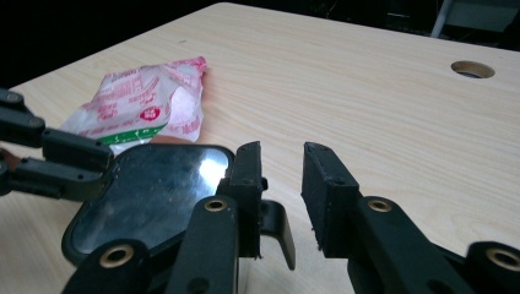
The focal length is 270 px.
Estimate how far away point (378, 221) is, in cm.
6.3
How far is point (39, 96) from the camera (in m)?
0.384
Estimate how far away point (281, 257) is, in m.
0.192
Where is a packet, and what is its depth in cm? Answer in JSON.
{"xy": [145, 105], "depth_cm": 26.2}
